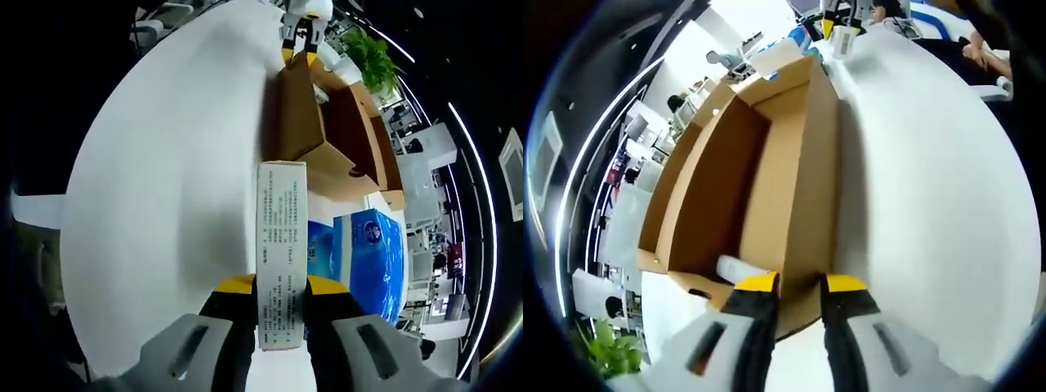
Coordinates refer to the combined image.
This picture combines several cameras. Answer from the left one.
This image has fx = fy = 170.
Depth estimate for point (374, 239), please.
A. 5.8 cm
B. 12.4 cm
B

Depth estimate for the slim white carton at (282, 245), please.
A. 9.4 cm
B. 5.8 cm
A

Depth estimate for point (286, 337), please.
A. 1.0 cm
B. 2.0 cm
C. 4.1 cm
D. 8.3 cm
D

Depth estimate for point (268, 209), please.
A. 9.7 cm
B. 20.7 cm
A

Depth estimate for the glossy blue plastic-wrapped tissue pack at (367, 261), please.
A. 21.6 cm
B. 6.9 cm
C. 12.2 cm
C

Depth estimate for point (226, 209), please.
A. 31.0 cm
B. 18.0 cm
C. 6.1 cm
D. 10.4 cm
B

